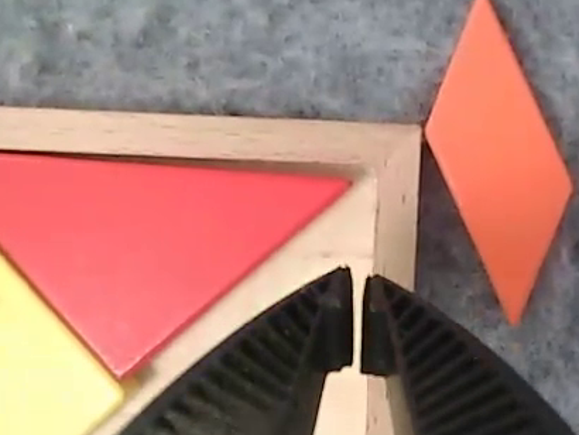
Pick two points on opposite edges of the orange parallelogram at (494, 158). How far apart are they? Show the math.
Real size ≈ 2.7 cm
Edges: (445, 181), (551, 133)
Size in the image = √((551 − 445)² + (181 − 133)²) = 116 px
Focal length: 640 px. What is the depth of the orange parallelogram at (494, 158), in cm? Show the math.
Depth = focal length × real size / size in the image = 640 × 2.7 / 116 = 14.9 cm
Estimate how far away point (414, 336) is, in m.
0.11
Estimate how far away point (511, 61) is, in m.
0.15
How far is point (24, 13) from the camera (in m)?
0.15
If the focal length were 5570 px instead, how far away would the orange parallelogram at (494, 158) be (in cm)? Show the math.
Depth = focal length × real size / size in the image = 5570 × 2.7 / 116 = 129.6 cm
